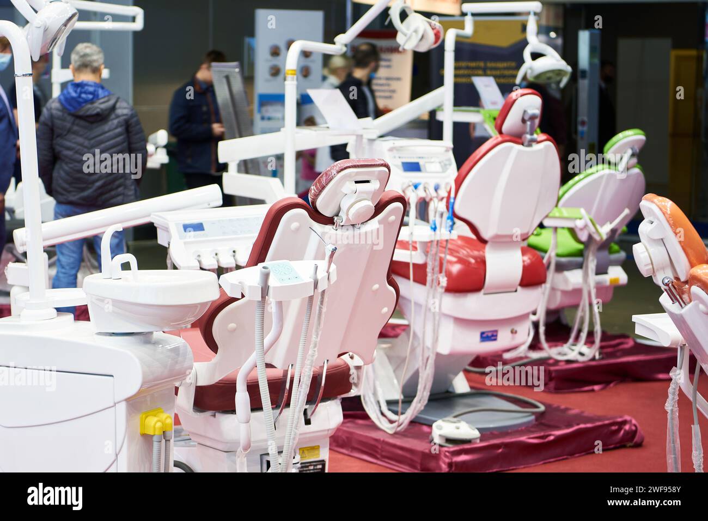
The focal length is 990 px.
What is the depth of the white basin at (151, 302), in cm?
230.3
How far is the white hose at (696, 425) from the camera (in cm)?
268.8
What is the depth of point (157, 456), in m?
2.387
